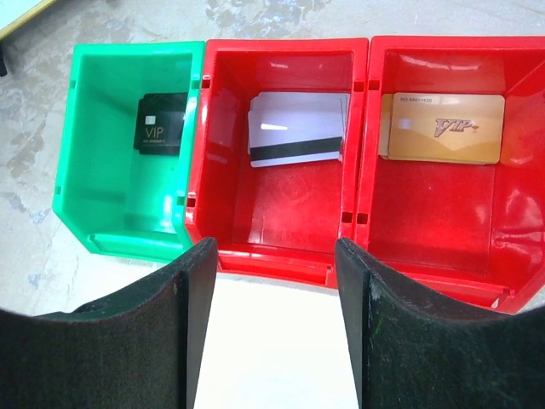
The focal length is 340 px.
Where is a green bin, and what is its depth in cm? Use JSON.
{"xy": [120, 198], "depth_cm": 33.5}
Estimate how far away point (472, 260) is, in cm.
27.0
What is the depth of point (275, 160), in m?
0.303
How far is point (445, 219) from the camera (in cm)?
27.7
